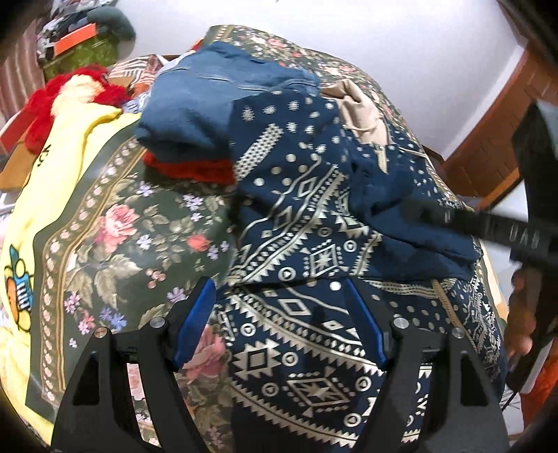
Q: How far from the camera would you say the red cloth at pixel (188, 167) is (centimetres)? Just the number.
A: 24.7
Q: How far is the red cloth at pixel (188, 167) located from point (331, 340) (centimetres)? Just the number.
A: 24.6
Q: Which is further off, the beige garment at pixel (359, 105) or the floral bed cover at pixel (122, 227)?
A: beige garment
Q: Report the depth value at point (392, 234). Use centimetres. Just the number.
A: 20.0
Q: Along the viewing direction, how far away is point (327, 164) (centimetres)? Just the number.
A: 21.8
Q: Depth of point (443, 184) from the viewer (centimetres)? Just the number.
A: 43.8
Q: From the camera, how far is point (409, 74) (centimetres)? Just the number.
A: 109.5
